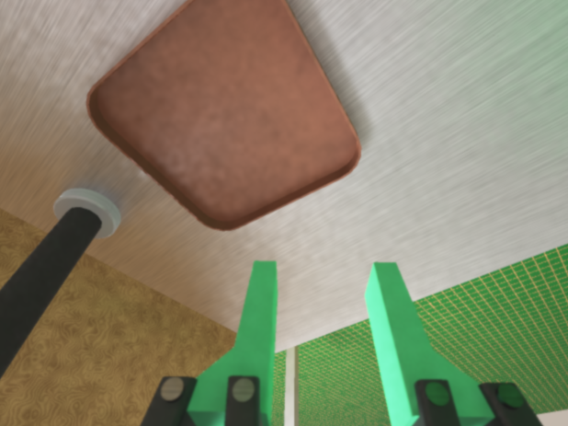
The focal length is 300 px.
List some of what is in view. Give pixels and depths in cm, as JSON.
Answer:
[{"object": "tray", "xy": [228, 109], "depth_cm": 36.5}]

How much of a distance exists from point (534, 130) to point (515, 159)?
42 mm

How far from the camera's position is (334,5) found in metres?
0.297

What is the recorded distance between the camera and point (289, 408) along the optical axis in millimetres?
1712

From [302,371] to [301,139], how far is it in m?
2.710

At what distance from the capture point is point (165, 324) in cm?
74.4

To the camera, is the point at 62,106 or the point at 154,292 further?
the point at 154,292

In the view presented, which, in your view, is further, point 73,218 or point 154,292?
point 154,292

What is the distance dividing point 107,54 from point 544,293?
2399 millimetres

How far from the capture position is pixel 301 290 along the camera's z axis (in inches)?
24.02

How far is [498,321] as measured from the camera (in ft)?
6.689

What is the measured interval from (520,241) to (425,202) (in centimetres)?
19.7

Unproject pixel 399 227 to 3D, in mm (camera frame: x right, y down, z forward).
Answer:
(186, 24, 489)

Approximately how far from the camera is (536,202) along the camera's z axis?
447mm

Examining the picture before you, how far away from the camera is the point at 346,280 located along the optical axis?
58.4cm

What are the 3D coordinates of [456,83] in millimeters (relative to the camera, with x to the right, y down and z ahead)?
(194, -146, 340)

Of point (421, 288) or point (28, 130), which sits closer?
point (28, 130)

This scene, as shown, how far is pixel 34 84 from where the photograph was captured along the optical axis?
35.7 cm
